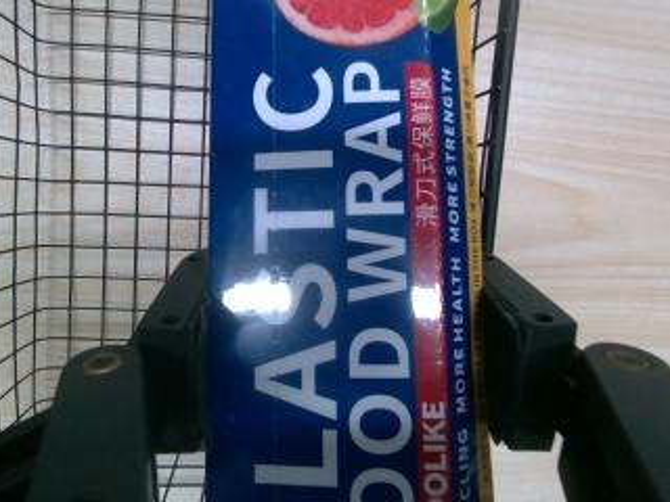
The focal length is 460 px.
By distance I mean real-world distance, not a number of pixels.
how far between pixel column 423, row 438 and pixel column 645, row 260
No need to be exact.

Approx. 8 inches

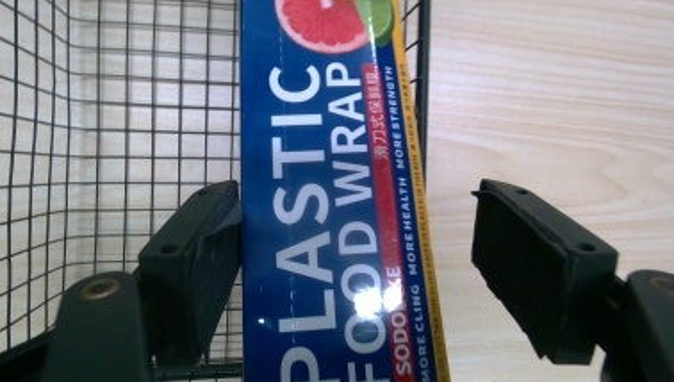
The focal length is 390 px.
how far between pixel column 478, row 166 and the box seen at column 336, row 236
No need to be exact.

Approx. 6 inches

